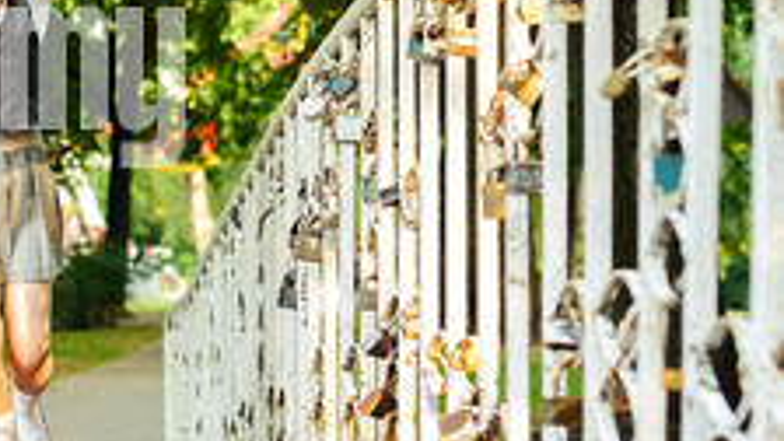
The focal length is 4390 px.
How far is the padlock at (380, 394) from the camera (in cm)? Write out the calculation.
Endpoints: (390, 372), (390, 416)
True span ≈ 10.5 cm
Span in the image = 416 - 372 = 44 px
Distance from the camera = focal length * true span / span in the image = 4390 * 10.5 / 44 = 1047.6 cm
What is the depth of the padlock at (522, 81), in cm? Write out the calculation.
Endpoints: (527, 60), (527, 108)
True span ≈ 9.1 cm
Span in the image = 108 - 60 = 48 px
Distance from the camera = focal length * true span / span in the image = 4390 * 9.1 / 48 = 832.3 cm
